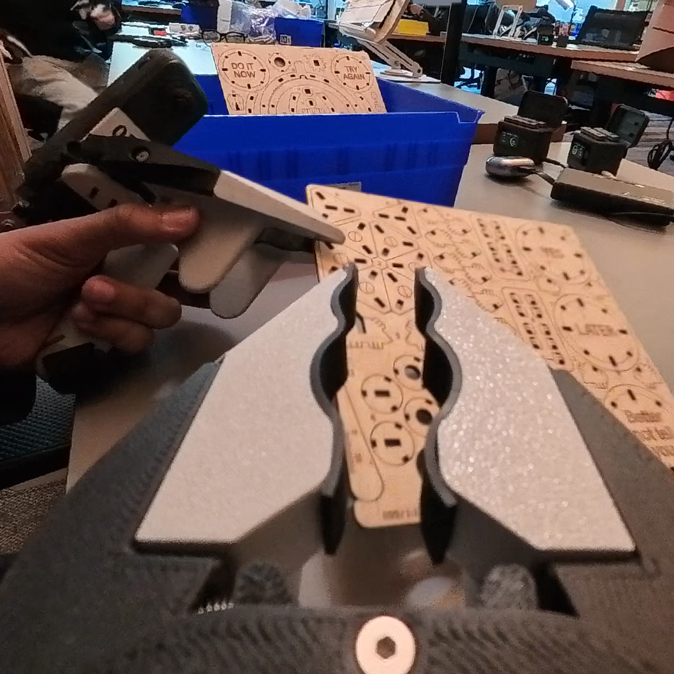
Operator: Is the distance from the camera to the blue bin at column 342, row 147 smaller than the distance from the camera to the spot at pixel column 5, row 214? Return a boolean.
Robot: true
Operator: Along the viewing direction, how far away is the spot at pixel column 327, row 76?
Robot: Approximately 55.1 cm.
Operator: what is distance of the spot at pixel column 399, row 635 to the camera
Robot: Close to 5.3 cm.
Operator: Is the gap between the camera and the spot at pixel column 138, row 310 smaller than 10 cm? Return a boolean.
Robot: false
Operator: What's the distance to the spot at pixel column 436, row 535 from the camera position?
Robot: Its depth is about 7.8 cm.
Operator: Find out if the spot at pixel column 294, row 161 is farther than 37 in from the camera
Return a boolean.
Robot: false
